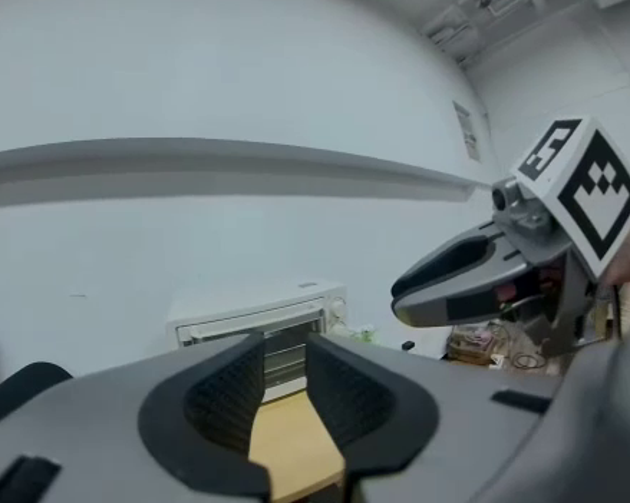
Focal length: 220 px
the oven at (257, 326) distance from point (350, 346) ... 390 mm.
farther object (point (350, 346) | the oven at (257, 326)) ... The oven at (257, 326).
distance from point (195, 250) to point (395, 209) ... 1112 mm.
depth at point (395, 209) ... 1282 mm.
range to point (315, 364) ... 102 mm.
